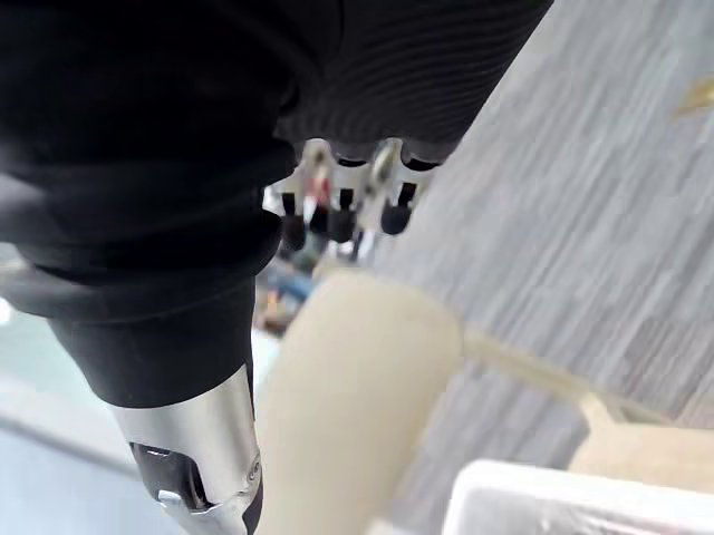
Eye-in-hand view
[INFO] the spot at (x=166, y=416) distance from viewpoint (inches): 2.4
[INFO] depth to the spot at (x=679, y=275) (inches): 29.0
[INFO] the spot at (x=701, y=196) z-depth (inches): 30.2
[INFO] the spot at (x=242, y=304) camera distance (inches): 2.4
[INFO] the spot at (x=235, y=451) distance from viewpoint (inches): 2.9
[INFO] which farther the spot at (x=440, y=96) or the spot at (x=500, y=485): spot at (x=500, y=485)
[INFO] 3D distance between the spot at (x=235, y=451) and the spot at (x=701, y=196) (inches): 44.0
